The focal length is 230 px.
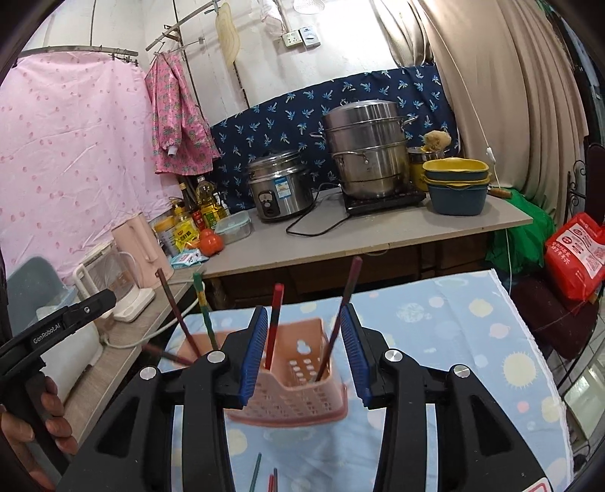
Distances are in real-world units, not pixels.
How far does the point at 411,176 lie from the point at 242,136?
80.5cm

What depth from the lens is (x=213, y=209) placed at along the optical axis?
3.255 ft

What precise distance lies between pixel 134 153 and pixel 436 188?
1.247m

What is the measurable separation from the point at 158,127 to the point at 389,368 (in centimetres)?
122.5

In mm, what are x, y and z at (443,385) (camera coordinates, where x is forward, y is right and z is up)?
(63, 50, -47)

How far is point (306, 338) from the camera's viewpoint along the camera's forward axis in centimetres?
25.6

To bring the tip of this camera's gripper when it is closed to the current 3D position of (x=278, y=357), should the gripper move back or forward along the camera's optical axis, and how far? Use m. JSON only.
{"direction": "forward", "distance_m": 0.121}

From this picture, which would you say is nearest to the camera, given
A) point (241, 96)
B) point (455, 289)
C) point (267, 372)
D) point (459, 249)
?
point (267, 372)

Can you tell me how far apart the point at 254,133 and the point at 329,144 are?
1.578ft

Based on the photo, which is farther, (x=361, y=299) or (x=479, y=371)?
(x=361, y=299)

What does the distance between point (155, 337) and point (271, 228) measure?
569mm

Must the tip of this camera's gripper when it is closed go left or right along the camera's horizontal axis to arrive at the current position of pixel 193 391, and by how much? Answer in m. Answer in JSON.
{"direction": "left", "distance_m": 0.035}

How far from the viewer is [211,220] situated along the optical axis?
99.3cm

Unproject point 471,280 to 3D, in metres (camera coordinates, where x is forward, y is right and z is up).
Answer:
(0.390, 0.344, -0.053)

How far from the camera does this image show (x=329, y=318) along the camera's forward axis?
439 millimetres

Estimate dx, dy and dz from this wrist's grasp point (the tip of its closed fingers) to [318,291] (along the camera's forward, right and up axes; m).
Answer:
(0.677, 0.050, -0.091)

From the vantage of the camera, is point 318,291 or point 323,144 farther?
point 323,144

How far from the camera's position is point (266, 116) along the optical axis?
3.153ft

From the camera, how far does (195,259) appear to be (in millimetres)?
754

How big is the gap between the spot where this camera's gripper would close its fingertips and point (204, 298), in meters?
0.157

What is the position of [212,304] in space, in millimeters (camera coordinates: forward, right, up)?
(833, -350, -192)

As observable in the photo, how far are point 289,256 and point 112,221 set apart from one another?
29.12 inches

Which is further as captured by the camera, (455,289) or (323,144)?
(323,144)

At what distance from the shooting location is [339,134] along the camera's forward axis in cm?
67.0

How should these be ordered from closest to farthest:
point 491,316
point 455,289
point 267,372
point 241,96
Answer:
point 267,372
point 491,316
point 455,289
point 241,96

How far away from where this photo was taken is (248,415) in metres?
0.262

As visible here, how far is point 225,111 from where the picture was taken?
3.468ft
